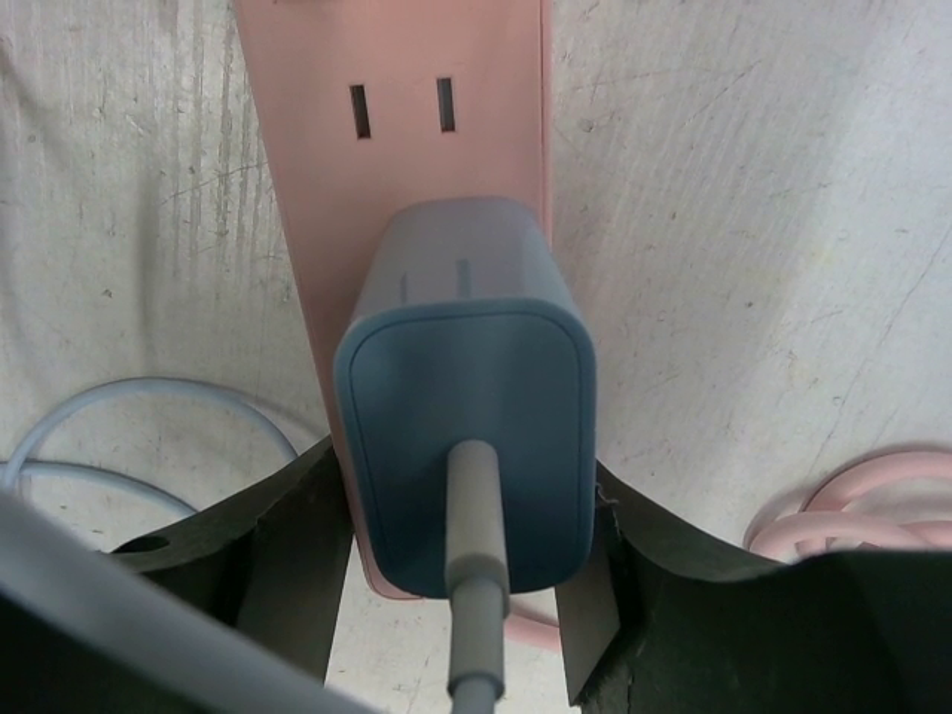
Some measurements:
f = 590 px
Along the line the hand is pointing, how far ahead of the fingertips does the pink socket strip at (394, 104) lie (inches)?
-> 0.6in
